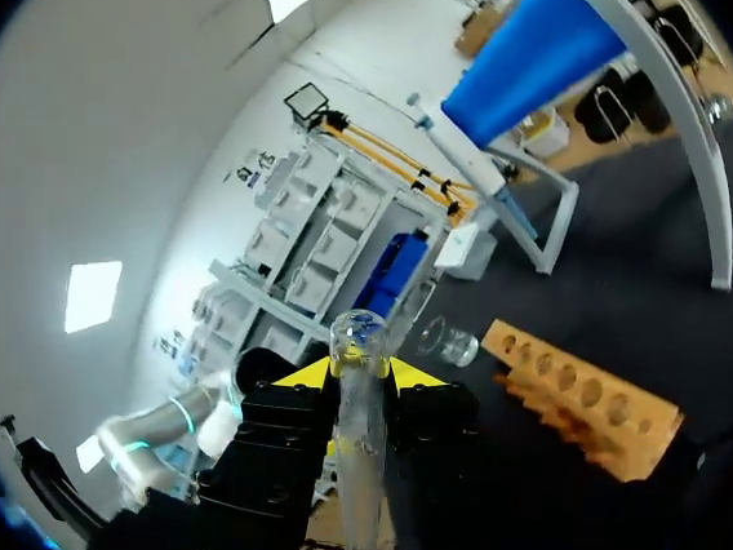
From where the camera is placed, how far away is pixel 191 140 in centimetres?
175.5

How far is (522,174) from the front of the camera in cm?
202.6

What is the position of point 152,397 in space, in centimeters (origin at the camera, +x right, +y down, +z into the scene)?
(-261.1, 155.4, 232.9)

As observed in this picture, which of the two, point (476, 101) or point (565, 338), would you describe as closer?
point (476, 101)

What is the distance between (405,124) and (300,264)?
162.1 centimetres

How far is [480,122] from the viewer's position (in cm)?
22.8

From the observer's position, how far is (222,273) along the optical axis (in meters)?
1.767

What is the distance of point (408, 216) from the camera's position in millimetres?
2356

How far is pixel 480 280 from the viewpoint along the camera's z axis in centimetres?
52.8

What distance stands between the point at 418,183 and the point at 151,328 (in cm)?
300.5

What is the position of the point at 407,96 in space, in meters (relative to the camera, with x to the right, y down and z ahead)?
(0.412, -1.759, 2.254)

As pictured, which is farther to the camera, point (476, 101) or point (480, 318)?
point (480, 318)

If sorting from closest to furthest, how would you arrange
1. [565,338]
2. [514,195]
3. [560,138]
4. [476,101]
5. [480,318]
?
[476,101] < [565,338] < [480,318] < [514,195] < [560,138]

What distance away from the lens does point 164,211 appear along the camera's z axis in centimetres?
193.8

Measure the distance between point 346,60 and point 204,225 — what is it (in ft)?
7.259

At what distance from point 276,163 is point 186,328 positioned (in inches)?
73.76

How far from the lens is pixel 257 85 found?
6.767 ft

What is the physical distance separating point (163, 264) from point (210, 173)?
1048 mm

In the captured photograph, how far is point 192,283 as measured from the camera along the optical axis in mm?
2268

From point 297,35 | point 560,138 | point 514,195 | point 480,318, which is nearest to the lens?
point 480,318

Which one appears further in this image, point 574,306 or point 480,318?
point 480,318

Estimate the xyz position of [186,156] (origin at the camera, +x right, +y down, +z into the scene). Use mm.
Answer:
(-1571, -1011, 1828)

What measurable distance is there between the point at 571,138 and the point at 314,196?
2.009 meters
